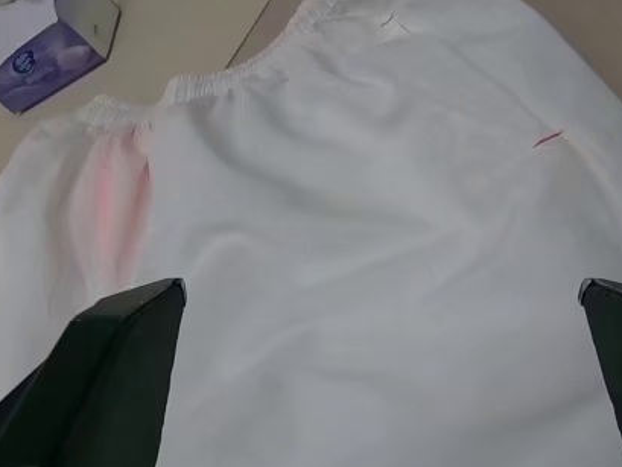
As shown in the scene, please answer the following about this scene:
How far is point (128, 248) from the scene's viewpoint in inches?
13.24

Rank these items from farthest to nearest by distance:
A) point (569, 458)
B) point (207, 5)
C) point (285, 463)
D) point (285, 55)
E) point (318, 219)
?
1. point (207, 5)
2. point (285, 55)
3. point (318, 219)
4. point (285, 463)
5. point (569, 458)

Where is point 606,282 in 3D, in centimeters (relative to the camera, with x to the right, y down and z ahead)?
(5.1, 0.8, 10.3)

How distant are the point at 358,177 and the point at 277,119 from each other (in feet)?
0.258

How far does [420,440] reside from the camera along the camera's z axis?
0.189 metres

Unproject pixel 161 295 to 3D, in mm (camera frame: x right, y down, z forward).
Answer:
(-23, 10, 94)

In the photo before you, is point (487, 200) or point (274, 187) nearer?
point (487, 200)

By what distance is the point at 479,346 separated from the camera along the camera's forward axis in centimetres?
19.6

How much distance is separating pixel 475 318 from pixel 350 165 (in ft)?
0.331

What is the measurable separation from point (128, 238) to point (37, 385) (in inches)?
11.22

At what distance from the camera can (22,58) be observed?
1.726ft

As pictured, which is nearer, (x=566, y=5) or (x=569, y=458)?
(x=569, y=458)

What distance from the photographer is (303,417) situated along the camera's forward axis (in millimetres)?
215

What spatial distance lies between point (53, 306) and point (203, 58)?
0.700ft

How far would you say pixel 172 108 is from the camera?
367 millimetres

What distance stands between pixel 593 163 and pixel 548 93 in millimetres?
43

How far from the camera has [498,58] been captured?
0.264m

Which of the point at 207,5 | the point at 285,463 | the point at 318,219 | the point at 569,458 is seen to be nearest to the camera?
the point at 569,458

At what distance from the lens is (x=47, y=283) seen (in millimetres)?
350

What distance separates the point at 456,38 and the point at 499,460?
0.634ft

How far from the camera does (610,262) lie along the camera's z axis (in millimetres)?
188

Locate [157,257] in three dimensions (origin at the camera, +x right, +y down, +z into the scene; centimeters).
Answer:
(-7.9, 1.2, 31.1)

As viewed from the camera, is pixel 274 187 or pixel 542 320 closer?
pixel 542 320
